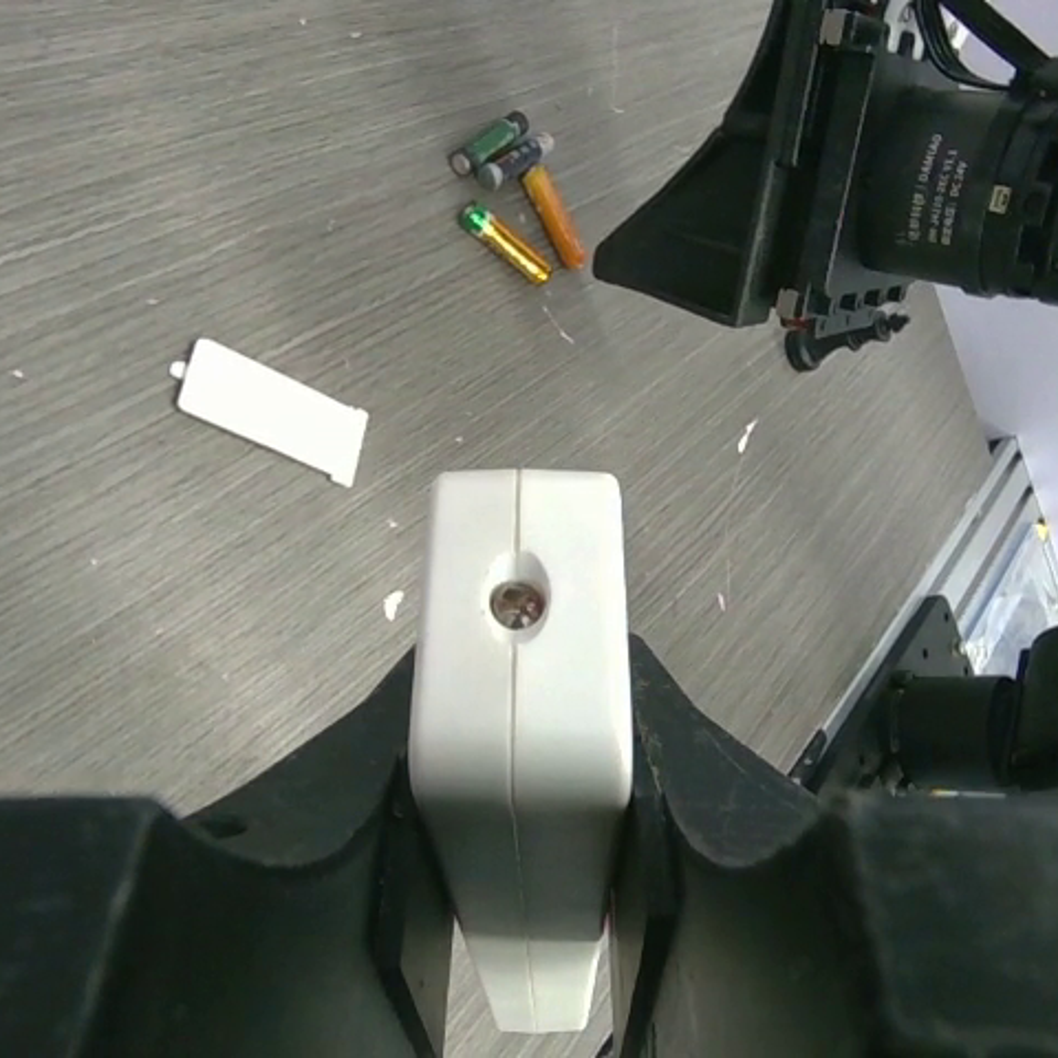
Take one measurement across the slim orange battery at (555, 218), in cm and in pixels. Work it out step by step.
Physical size ~ 4.4 cm
Opposite edges: (530, 167), (579, 266)
Size in pixels = sqrt((579 - 530)**2 + (266 - 167)**2) = 110 px
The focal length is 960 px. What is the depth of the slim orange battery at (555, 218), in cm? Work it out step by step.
Depth = focal length * physical size / size in pixels = 960 * 4.4 / 110 = 38.4 cm
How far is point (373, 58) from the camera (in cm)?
34.5
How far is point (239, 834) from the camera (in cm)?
7.2
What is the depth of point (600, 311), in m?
0.415
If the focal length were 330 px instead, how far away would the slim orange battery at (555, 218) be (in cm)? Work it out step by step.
Depth = focal length * physical size / size in pixels = 330 * 4.4 / 110 = 13.2 cm
